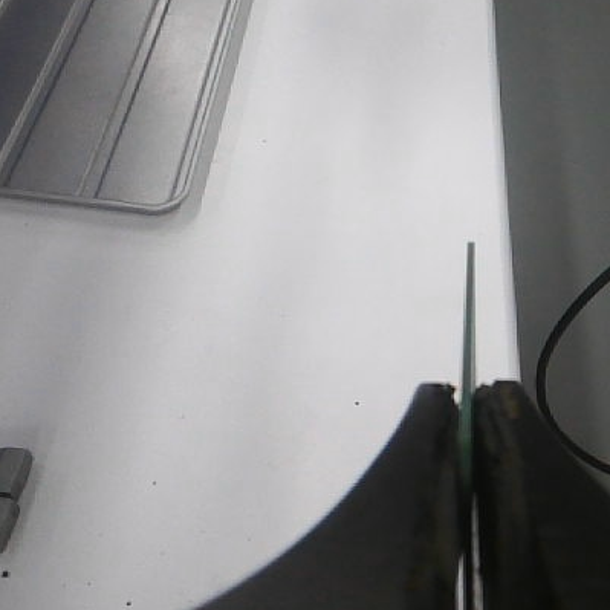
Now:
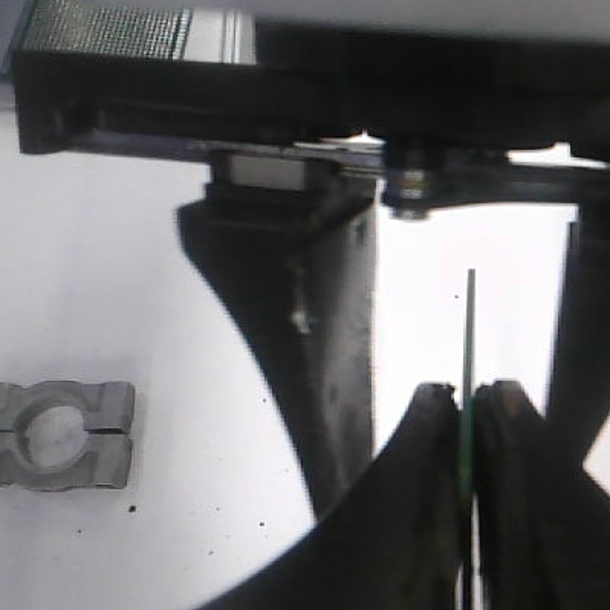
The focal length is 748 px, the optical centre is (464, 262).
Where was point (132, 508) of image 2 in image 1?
[5, 573]
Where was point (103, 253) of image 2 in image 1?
[31, 327]
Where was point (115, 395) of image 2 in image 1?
[12, 460]
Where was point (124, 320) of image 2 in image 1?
[37, 391]
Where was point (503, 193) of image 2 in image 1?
moved
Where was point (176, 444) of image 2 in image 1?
[61, 515]
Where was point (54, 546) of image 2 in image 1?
out of view
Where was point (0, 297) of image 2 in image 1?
out of view
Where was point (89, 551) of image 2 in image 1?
out of view
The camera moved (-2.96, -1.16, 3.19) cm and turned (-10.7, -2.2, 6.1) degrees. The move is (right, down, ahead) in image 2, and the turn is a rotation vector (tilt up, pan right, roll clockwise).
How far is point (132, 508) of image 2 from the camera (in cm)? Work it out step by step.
In image 1: (5, 573)
Lens distortion: small
Corrected for the turn = (5, 573) rotated by (10.7, 2.2, -6.1) degrees = (95, 456)
Disparity in y = 456 - 508 = -52 px
Pixels from centre = 456 - 262 = 194 px
Depth = (focal length * move down - pixels from centre * move ahead) / disparity = (748 * (-1.16) - 194 * 3.19) / (-52) = (-867.68 - 618.86) / (-52) = -1486.54 / (-52) = 28.6 cm
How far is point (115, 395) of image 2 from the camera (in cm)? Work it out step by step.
In image 1: (12, 460)
Lens distortion: small
Corrected for the turn = (12, 460) rotated by (10.7, 2.2, -6.1) degrees = (80, 356)
Disparity in y = 356 - 395 = -39 px
Pixels from centre = 356 - 262 = 94 px
Depth = (focal length * move down - pixels from centre * move ahead) / disparity = (748 * (-1.16) - 94 * 3.19) / (-39) = (-867.68 - 299.86) / (-39) = -1167.54 / (-39) = 29.9 cm
